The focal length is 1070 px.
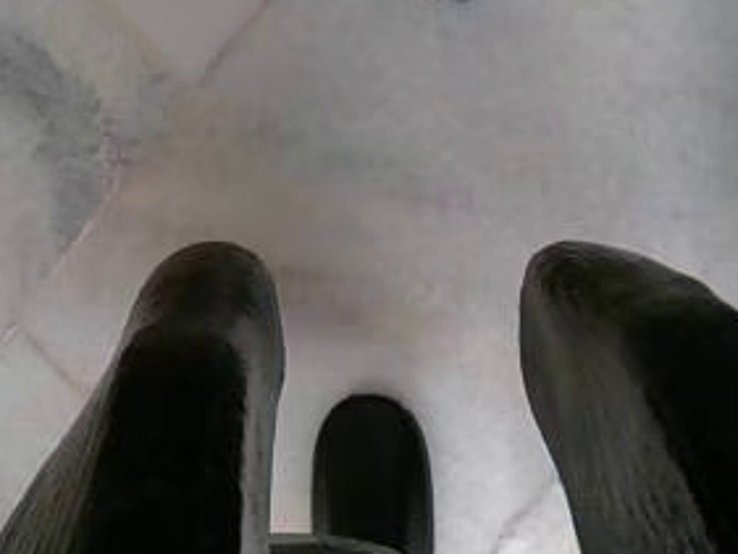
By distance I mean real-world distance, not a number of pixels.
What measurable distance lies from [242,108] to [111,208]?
106mm

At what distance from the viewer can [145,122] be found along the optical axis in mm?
677

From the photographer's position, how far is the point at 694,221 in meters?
0.661

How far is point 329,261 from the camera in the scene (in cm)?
66.6

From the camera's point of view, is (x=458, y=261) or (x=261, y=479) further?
(x=458, y=261)

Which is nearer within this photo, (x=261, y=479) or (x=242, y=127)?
(x=261, y=479)

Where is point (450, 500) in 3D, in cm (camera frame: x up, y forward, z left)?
(-13.4, 65.3, -4.8)

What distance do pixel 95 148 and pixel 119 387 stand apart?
2.081ft

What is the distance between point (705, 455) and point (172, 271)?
0.044 meters

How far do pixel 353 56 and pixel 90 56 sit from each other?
173 mm

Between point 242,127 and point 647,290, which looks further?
point 242,127

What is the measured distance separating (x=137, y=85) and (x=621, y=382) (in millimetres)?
638

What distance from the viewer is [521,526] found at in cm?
65.1

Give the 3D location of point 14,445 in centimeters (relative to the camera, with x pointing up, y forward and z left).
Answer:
(-10.6, 66.3, 22.5)

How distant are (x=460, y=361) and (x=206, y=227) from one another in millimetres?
180

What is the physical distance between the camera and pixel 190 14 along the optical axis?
681 mm

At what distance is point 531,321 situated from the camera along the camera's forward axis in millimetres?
103

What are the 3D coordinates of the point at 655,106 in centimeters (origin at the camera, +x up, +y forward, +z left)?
(10.6, 66.7, -17.6)

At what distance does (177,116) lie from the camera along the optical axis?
676mm

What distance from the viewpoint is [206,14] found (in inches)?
26.80

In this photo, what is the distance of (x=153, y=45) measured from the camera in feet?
2.232
